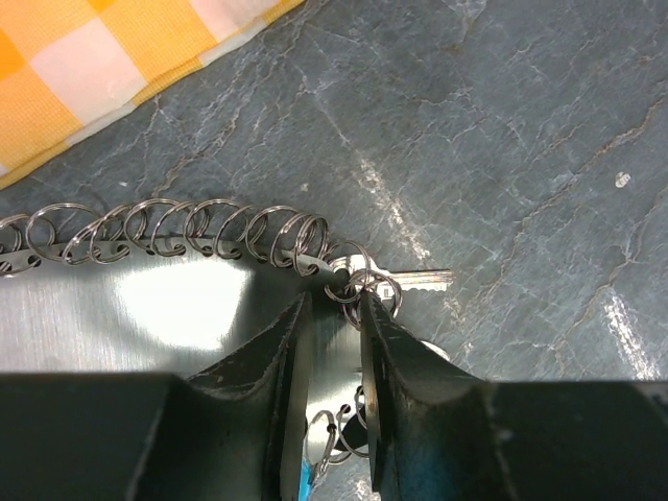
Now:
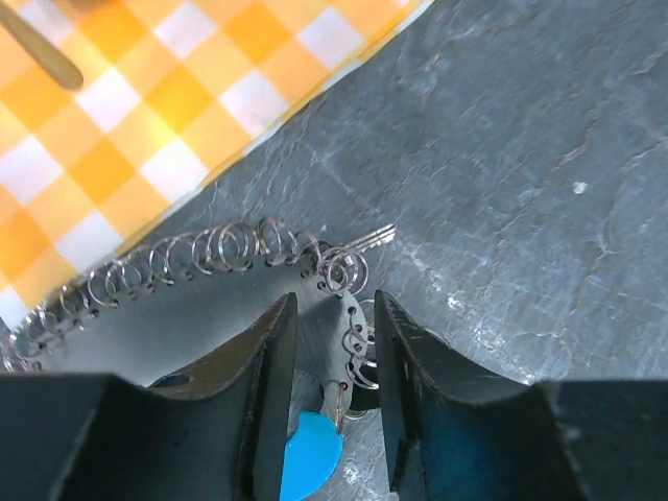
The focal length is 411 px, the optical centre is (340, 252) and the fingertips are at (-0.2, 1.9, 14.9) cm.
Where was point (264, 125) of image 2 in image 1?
[237, 24]
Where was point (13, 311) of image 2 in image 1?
out of view
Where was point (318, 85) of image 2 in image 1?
out of view
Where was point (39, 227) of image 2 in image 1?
out of view
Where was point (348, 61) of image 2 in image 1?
out of view
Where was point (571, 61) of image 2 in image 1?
[658, 8]
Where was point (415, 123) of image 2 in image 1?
[447, 60]
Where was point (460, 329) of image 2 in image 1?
[451, 332]
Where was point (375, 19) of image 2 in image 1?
out of view
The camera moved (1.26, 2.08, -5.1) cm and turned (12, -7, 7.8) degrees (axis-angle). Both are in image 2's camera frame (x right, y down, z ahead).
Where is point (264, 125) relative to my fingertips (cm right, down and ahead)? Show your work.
In image 1: (237, 24)
Lens distortion: small, but the parallax is too slight for a reliable depth
Estimated depth ≈ 19.8 cm
Right of the camera = (x − centre x) × depth ÷ focal length = (264 − 340) × 19.8 ÷ 411 = -3.7 cm
Down from the camera = (y − centre y) × depth ÷ focal length = (125 − 252) × 19.8 ÷ 411 = -6.1 cm
Offset = (right, down, depth) − fingertips = (-3.7, -6.1, 19.8) − (-0.2, 1.9, 14.9) = (-3.5, -8.0, 4.9) cm
Is that point where the fingertips would close? no
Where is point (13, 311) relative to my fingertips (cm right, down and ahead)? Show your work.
In image 1: out of view, so can't triangulate
Estimated depth ≈ 18.4 cm
Right of the camera ≈ -14.9 cm
Down from the camera ≈ 2.7 cm
Offset = (right, down, depth) − fingertips = (-14.9, 2.7, 18.4) − (-0.2, 1.9, 14.9) = (-14.7, 0.8, 3.5) cm
Is that point where the fingertips would close? no
